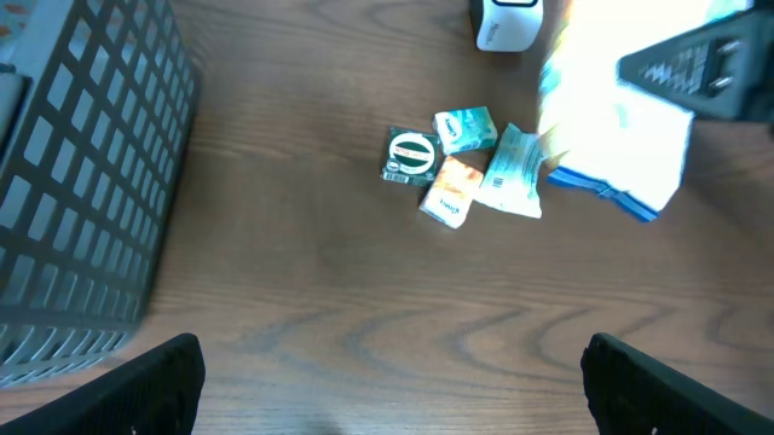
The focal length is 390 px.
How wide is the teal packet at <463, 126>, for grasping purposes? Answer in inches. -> 2.9
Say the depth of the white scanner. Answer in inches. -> 21.1
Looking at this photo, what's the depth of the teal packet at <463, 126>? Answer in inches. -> 19.5
